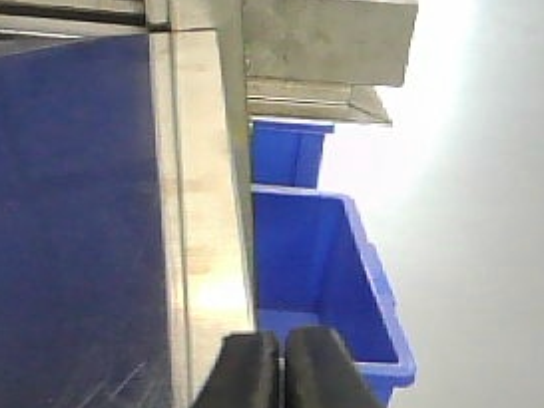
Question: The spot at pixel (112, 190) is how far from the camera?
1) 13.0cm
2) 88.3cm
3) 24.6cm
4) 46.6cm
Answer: 4

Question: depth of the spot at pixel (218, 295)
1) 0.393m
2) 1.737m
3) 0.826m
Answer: 1

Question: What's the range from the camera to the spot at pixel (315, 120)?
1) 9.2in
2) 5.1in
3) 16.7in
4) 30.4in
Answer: 4

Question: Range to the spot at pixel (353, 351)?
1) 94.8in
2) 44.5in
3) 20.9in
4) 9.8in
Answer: 2

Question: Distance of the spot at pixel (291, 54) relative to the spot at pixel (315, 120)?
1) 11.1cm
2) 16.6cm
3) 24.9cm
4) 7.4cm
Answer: 4

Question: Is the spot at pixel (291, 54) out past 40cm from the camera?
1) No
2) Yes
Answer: 2

